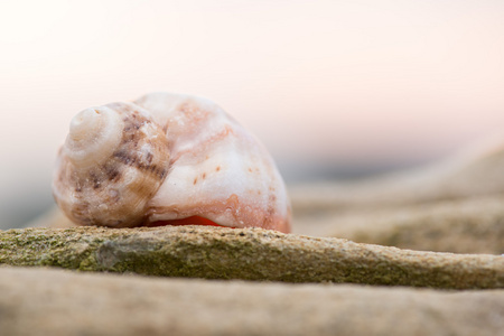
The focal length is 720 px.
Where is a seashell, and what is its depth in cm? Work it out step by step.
Position in the image: (167, 167)
Endpoints: (59, 156), (281, 180)
Size in the image = sqrt((281 - 59)^2 + (180 - 156)^2) = 223 px
True size: about 4.2 cm
Depth = focal length * true size / size in the image = 720 * 4.2 / 223 = 13.6 cm
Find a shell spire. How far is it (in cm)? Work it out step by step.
Position in the image: (110, 166)
Endpoints: (84, 224), (137, 105)
Size in the image = sqrt((137 - 84)^2 + (224 - 105)^2) = 130 px
True size: about 2.4 cm
Depth = focal length * true size / size in the image = 720 * 2.4 / 130 = 13.3 cm
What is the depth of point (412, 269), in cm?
11.1
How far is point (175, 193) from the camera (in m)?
0.13
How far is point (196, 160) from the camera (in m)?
0.14
